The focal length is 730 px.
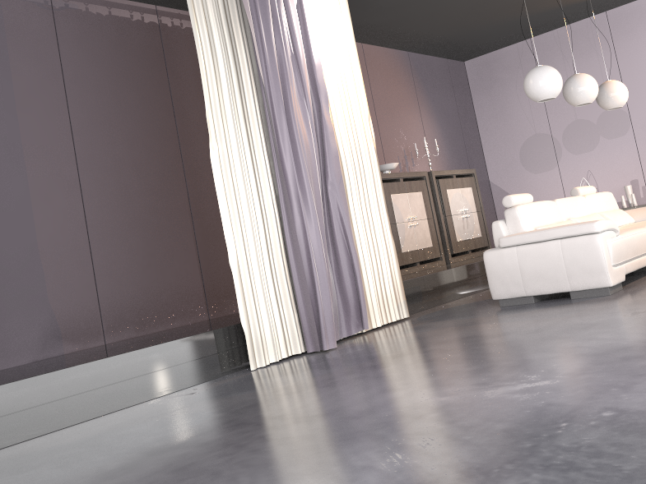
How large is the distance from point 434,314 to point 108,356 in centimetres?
291

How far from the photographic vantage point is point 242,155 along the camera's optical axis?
4.93 meters

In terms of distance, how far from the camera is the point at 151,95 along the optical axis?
5.89 meters

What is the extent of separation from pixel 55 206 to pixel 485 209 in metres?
6.45

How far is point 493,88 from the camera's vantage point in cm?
1006

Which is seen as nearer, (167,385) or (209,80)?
(167,385)

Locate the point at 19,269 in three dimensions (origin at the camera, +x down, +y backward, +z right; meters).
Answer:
(0.19, -4.81, -2.02)

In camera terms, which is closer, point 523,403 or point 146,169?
point 523,403

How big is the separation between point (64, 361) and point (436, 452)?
2892mm

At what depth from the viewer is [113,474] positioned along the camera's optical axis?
8.72ft

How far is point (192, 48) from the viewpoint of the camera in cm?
631

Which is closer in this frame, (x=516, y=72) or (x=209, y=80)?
(x=209, y=80)

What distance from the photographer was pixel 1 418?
3.59 m

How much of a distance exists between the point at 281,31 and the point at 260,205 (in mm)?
1285

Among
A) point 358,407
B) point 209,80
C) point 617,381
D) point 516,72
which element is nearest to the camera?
point 617,381

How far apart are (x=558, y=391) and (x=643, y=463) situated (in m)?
0.87

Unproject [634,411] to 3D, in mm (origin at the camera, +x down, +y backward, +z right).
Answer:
(510, -2275, 940)

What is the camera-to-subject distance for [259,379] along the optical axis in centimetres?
431

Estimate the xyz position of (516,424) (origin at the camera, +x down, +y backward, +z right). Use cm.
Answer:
(57, -236, 61)

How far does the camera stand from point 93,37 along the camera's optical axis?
218 inches

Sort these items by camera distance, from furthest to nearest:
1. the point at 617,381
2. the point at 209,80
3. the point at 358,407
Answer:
the point at 209,80, the point at 358,407, the point at 617,381

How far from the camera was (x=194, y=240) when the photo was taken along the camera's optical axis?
601 cm

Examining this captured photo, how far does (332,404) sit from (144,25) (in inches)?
158
